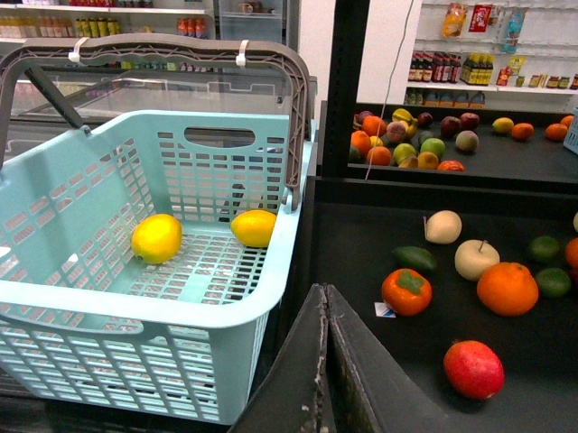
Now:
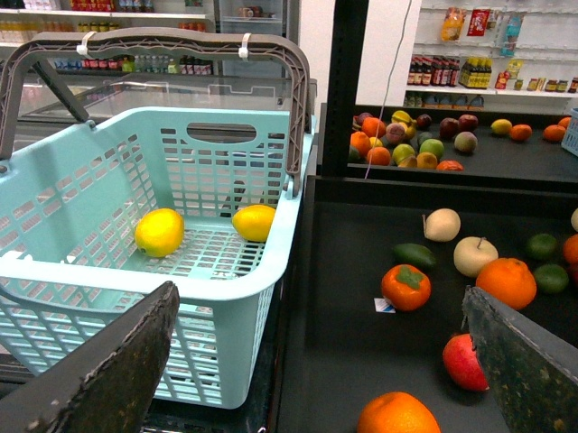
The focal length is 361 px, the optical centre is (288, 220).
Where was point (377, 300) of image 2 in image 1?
[377, 305]
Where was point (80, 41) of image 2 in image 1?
[72, 48]
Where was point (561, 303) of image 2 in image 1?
[563, 308]
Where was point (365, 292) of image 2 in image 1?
[365, 296]
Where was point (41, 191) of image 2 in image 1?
[35, 201]
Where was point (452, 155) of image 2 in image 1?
[453, 154]
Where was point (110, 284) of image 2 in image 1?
[101, 309]
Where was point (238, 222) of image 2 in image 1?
[237, 228]
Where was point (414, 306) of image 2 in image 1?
[415, 311]
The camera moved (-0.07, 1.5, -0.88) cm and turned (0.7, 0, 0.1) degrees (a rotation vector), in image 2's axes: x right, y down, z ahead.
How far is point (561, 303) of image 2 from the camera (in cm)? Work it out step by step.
Match in image 1: (563, 308)
Lens distortion: small
Without the rotation = (563, 308) rotated by (-0.7, 0, -0.1) degrees = (564, 312)
Shift in y = 312 − 303 = 9 px, too small to triangulate
Depth ≈ 69.9 cm
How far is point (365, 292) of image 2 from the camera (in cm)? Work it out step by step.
Match in image 1: (365, 296)
Lens distortion: small
Without the rotation = (365, 296) rotated by (-0.7, 0, -0.1) degrees = (365, 300)
Shift in y = 300 − 292 = 8 px, too small to triangulate
Depth ≈ 70.7 cm
